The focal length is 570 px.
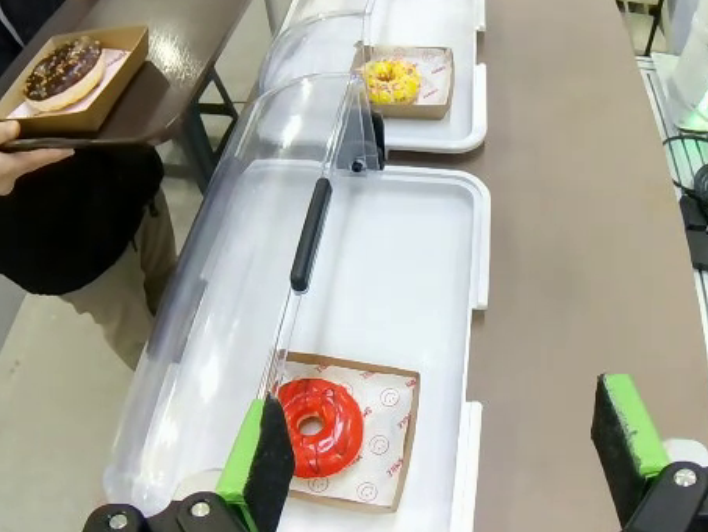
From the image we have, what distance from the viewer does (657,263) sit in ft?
1.908

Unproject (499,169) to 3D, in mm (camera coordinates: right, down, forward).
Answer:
(179, -118, 675)

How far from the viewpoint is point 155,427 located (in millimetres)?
379

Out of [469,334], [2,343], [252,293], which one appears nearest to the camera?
[252,293]

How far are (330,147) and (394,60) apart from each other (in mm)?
373

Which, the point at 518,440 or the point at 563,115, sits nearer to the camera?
the point at 518,440

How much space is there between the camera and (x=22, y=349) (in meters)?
1.604

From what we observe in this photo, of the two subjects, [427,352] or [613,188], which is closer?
[427,352]

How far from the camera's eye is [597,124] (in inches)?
28.05

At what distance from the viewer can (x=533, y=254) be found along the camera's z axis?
604 millimetres

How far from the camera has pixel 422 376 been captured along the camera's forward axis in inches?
20.83

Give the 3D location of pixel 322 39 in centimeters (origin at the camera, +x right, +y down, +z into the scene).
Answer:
(-3.6, -24.3, 57.8)

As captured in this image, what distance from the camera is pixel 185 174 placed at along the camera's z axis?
1974mm

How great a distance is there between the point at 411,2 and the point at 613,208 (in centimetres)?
51.1

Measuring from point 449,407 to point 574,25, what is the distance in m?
0.698

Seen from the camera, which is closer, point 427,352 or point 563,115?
point 427,352

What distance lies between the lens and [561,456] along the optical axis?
0.479 m

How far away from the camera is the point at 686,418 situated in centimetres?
47.9

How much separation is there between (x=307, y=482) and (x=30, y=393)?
1427mm

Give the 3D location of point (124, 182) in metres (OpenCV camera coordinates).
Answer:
(-0.336, -0.118, 0.774)

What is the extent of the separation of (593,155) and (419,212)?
0.251 m

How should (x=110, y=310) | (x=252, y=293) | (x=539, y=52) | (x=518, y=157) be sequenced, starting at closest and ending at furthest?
(x=252, y=293)
(x=518, y=157)
(x=539, y=52)
(x=110, y=310)

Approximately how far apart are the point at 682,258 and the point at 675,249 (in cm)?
1.4
